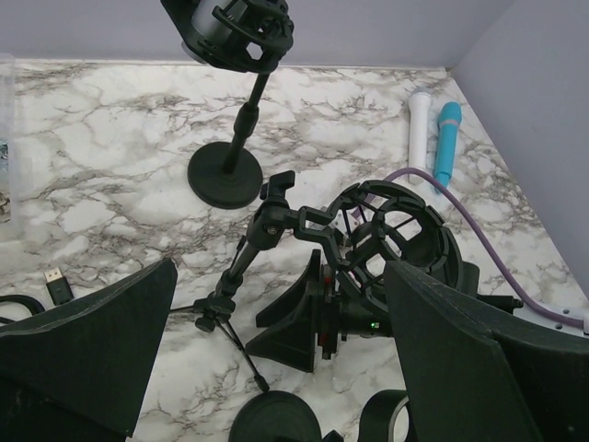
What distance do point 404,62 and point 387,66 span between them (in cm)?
4.9

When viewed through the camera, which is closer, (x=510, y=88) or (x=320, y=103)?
(x=320, y=103)

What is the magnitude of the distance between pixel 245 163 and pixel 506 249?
1.734 ft

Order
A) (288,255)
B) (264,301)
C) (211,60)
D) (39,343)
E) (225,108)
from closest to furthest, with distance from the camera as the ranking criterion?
(39,343), (211,60), (264,301), (288,255), (225,108)

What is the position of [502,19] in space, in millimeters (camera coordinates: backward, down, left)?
(-802, -463, -462)

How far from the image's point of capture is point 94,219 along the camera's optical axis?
1.457ft

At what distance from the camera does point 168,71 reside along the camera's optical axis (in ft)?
1.912

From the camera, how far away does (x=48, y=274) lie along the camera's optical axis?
0.398 meters

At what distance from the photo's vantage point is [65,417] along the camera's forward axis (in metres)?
0.078

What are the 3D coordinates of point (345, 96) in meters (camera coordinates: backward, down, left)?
(-0.714, -0.256, -0.097)

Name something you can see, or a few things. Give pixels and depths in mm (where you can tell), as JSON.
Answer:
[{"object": "empty shock mount", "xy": [397, 230]}, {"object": "round-base stand", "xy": [225, 174], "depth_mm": 518}]

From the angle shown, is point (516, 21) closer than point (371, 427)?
No

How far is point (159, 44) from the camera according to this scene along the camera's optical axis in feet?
1.865

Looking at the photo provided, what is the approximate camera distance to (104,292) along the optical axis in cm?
10.7

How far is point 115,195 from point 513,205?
760mm

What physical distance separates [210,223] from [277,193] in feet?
1.003

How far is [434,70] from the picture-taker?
2.875 feet

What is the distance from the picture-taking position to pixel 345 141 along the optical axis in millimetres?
660
